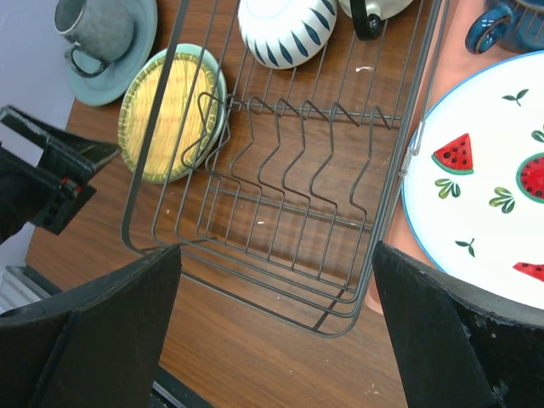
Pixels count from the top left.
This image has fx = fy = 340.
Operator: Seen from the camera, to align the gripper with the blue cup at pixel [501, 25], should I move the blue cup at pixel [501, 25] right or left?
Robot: Left
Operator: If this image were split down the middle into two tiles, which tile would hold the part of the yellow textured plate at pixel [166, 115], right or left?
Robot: Left
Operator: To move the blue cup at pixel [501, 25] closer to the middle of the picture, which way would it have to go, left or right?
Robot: Left
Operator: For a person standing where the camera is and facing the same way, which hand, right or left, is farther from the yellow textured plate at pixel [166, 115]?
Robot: Right
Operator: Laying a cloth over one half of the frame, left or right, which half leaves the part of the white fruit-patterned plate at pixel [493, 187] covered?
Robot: Right
